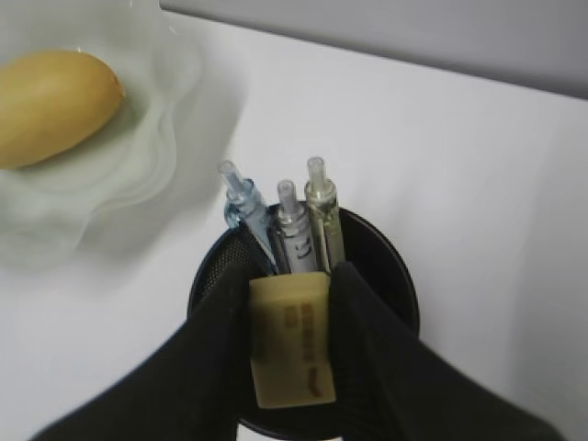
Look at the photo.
From this vantage point, how far off is the spot at pixel 254,108? A rough figure will do. Tell me briefly.
Roughly 30 cm from the viewpoint.

Camera-to-yellow eraser range? A rough figure will do. Tell me briefly. If it isn't there, say None.
It's about 10 cm away.

Depth reading at the spot at pixel 174,189? A rough figure will do. Tell me briefly.
Depth: 28 cm.

